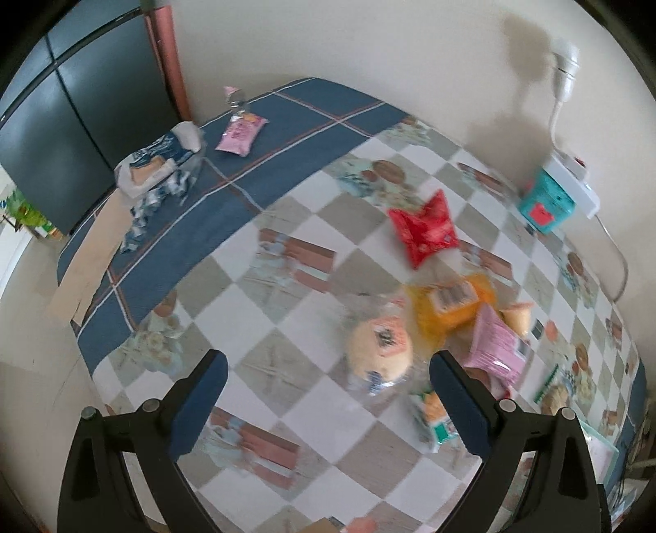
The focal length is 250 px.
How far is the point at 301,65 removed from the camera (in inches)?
18.28

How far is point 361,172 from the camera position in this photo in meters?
0.322

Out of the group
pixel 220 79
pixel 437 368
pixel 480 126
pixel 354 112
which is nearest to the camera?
pixel 437 368

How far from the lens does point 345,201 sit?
0.981 ft

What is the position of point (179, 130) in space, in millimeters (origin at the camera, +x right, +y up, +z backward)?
(-237, 243, -301)

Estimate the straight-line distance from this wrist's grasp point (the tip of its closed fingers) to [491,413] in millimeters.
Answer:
89

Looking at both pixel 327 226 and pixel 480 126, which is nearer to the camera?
pixel 327 226

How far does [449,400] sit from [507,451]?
40 mm

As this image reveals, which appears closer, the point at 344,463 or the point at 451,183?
the point at 344,463

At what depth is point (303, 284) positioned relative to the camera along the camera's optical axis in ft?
0.836

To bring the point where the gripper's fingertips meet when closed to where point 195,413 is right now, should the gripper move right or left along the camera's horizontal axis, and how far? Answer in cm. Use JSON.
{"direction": "left", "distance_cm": 4.5}

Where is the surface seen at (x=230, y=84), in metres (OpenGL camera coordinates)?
(-0.362, 0.738, -0.677)

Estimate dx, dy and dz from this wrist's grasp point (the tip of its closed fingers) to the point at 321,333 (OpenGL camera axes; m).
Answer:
(-0.005, -0.014, -0.106)

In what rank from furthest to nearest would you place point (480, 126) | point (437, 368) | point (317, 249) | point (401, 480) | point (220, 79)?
point (220, 79) → point (480, 126) → point (317, 249) → point (401, 480) → point (437, 368)

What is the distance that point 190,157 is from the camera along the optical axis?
11.37 inches

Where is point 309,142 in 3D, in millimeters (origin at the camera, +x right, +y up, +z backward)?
(-27, 215, -347)

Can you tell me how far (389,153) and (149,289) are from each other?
38.2 cm

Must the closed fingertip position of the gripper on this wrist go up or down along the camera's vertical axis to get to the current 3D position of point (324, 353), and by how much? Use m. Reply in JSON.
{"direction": "down", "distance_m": 0.032}

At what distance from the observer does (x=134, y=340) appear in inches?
8.54

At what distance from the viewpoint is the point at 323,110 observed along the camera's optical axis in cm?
39.2

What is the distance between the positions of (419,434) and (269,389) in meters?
0.150

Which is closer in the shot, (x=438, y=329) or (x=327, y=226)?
(x=438, y=329)

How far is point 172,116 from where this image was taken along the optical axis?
0.894m

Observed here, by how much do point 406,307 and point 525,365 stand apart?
18.5 cm

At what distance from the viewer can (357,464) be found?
0.186 meters

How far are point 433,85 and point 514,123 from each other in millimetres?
162

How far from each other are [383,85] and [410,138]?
163 millimetres
